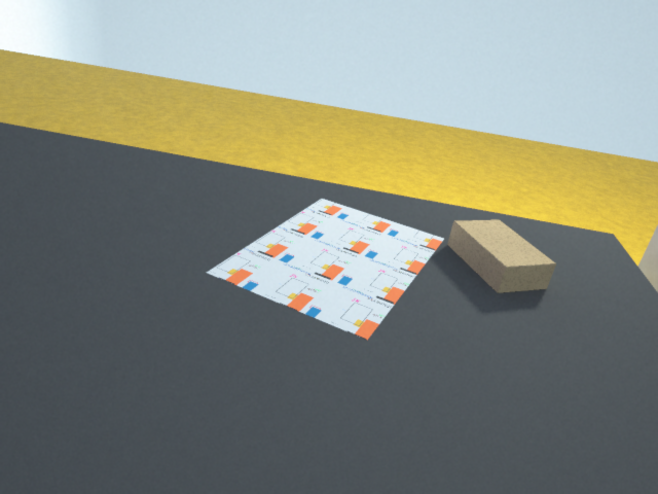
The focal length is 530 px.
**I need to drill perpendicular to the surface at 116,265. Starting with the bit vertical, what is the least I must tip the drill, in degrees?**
0 degrees.

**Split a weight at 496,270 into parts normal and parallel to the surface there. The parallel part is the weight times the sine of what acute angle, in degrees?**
90 degrees.

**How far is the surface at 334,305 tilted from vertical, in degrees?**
90 degrees.

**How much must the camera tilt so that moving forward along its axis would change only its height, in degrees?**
62 degrees.

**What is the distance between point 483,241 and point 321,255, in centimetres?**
22.0 centimeters.

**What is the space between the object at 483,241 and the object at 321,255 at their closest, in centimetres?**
0.9 centimeters.

